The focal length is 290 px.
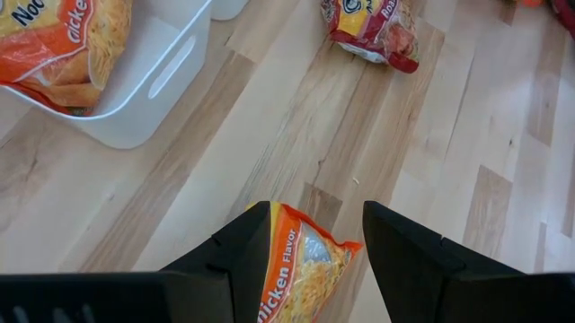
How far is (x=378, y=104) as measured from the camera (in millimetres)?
313

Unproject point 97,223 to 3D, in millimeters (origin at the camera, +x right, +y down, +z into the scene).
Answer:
(-145, 45, 216)

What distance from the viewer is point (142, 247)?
21.9cm

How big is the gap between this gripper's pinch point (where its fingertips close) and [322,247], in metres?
0.124

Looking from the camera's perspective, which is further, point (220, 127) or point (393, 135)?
point (393, 135)

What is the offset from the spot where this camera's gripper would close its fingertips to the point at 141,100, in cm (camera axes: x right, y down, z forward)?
(-10.9, -6.1, 8.2)

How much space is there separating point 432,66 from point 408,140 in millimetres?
110

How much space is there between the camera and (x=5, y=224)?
20.2 cm

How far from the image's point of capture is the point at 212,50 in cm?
28.1

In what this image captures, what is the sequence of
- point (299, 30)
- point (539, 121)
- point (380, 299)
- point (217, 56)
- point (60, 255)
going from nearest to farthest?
point (60, 255) < point (380, 299) < point (217, 56) < point (299, 30) < point (539, 121)

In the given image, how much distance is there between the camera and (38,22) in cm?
17.4

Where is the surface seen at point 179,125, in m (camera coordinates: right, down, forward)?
(-0.097, -0.034, 0.253)

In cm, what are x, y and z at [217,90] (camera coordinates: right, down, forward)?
(-6.8, -6.9, 27.1)

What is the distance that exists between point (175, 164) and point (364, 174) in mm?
174

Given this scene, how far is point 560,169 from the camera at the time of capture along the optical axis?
0.355 metres

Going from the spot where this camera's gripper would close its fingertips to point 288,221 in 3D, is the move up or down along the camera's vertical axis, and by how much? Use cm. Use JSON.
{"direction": "down", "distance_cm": 2.3}

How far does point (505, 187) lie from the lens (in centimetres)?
32.5

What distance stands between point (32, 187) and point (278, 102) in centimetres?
20.7

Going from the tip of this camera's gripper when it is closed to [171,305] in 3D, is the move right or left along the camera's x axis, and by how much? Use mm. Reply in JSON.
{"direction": "left", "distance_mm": 25}

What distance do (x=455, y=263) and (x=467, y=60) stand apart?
391 millimetres

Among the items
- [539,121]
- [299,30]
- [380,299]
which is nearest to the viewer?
[380,299]

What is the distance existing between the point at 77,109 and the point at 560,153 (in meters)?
0.520

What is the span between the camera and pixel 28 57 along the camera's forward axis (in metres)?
0.174

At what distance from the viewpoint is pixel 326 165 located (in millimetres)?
277

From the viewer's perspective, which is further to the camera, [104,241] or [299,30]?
[299,30]

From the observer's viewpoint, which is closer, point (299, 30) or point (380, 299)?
point (380, 299)

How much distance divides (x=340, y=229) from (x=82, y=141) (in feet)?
0.745
